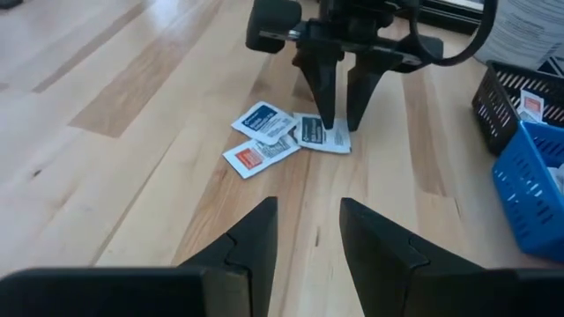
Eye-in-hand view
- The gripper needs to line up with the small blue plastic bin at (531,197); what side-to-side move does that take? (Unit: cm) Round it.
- 19cm to the right
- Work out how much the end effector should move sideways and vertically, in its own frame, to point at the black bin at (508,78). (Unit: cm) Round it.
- 25cm to the right, 3cm up
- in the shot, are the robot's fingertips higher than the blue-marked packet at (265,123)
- no
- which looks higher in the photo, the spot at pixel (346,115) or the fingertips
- the spot at pixel (346,115)
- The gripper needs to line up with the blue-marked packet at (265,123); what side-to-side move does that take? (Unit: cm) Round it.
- 3cm to the left
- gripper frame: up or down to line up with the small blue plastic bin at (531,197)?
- down
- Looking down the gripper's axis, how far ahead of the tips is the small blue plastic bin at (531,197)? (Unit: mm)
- 104mm
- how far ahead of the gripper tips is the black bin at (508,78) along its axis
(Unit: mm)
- 248mm
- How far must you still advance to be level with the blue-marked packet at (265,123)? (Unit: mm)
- 179mm
